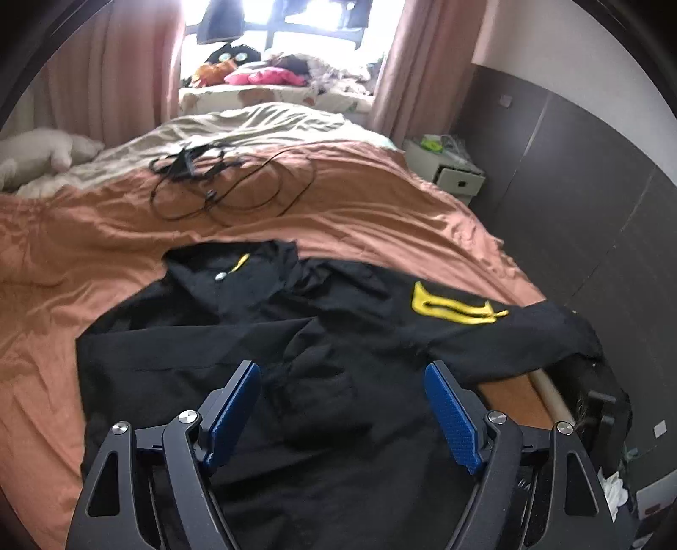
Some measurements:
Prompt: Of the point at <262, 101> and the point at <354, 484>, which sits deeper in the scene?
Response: The point at <262, 101> is the more distant one.

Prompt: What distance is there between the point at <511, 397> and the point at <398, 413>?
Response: 0.220m

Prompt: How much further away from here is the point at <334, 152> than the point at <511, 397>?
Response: Around 0.314m, I think.

